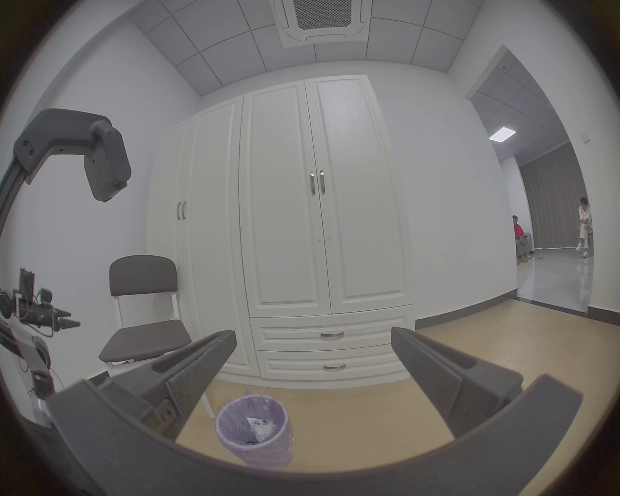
how far the surface at (250, 237) from the surface at (410, 190)
Measure in centimetres.
Answer:
126.5 cm
If you stretched a string from the surface at (388, 226) straight to the surface at (228, 161), how long would it be, in centimetres?
Answer:
87.8 cm
The surface at (277, 149) vs the surface at (401, 105): is the first one farther from the camera?
Answer:
no
If I'm looking through this camera, how far away is the surface at (228, 161), in centimetres?
Answer:
79.4 cm
I'm wondering how far the surface at (296, 215) is from the surface at (277, 149). Measure in centimetres.
Answer:
36.9 cm
The surface at (250, 237) — depth, in centimetres?
Answer:
76.9 cm
Please report the distance between the lens and the surface at (388, 226). Measure in centimetres.
Answer:
70.1 cm
